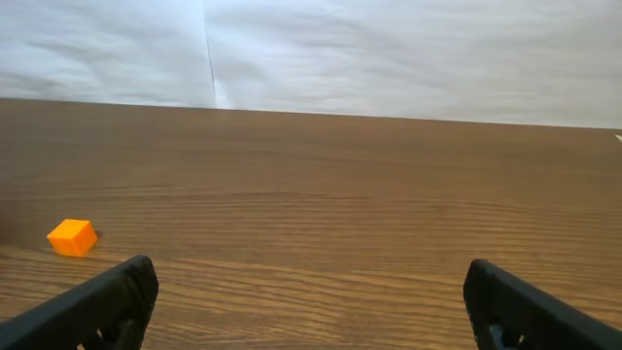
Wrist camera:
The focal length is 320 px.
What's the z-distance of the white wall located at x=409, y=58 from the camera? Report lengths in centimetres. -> 56.2
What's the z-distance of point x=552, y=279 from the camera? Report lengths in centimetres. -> 30.8
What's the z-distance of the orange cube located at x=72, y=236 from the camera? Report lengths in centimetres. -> 31.2
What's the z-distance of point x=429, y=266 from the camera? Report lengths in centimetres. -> 31.9
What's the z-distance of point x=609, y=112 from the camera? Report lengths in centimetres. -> 58.0
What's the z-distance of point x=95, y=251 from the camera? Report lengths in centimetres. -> 32.7
